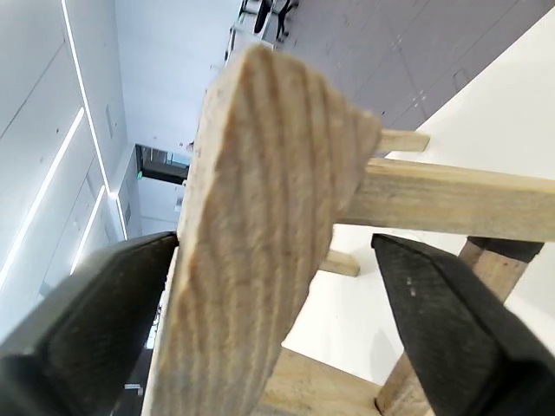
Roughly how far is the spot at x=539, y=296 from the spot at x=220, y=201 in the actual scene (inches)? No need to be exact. The distance is about 9 in.
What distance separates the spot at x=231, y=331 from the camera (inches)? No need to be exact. About 3 in from the camera.
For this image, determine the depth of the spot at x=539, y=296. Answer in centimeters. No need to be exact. The camera is 17 cm from the spot at x=539, y=296.
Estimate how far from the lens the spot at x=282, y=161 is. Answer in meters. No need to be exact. Its depth is about 0.06 m.
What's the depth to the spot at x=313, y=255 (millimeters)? Maybe 71 mm.
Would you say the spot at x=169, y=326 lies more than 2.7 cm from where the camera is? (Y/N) Y
